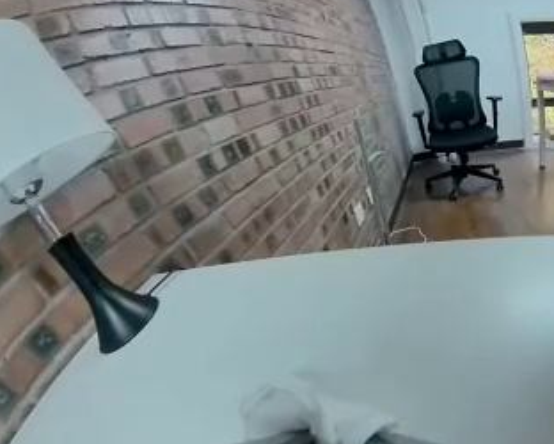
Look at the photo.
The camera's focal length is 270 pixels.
Tell me the distance from the viewpoint to the crumpled white tissue at column 320, row 428.

3.3 inches

Need the farther of the surface at column 240, row 79 and the surface at column 528, row 194 from the camera.

The surface at column 528, row 194

What is the Euclidean distance between the crumpled white tissue at column 320, row 428 and the surface at column 240, row 79?

32.6 inches

Tell me the distance from the camera to the surface at column 178, row 86.

23.0 inches

Need depth of the surface at column 109, row 421 from the camera.

6.8 inches

How far off is the surface at column 352, row 414 from whoever took this picture?

3.5 inches

Is the surface at column 528, row 226 less than 20 inches out from the lens? True or false?

False

depth of the surface at column 356, row 185

51.6 inches

